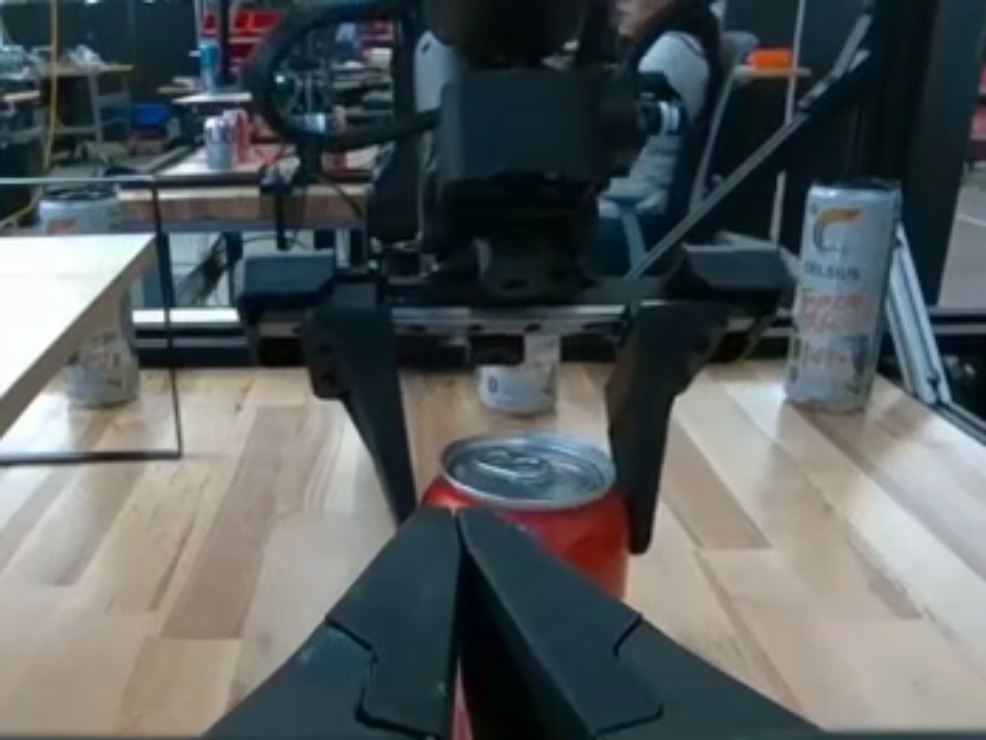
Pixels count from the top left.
Would the hand remain short of the can seen at column 535, row 504 following a 200 millimeters forward move along its axis? Answer in JSON.
=> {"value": false}
Figure out whether the can seen at column 535, row 504 lies left or right of the hand. Answer in JSON.
=> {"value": "right"}
